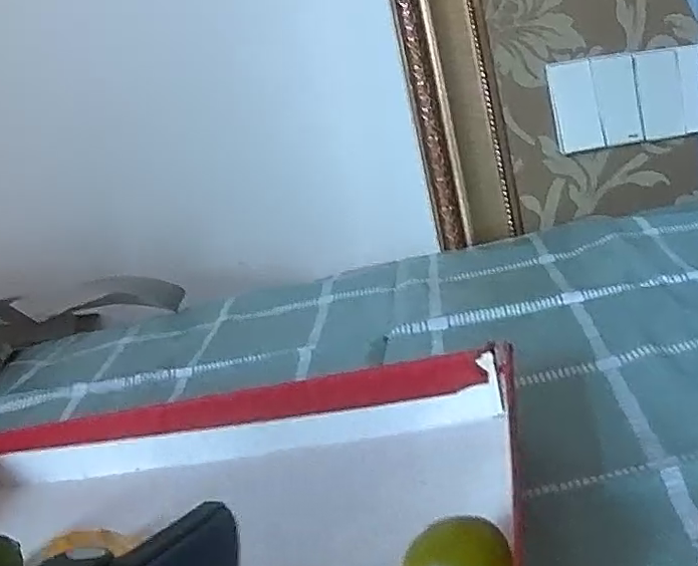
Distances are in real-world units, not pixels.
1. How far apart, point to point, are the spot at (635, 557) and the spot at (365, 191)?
approx. 24.0 inches
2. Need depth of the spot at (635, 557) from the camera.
approx. 9.2 inches
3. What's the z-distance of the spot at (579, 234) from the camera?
approx. 23.9 inches
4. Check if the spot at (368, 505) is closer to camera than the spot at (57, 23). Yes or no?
yes
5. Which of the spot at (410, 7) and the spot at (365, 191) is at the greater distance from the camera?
the spot at (365, 191)
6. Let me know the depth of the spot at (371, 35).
approx. 30.0 inches
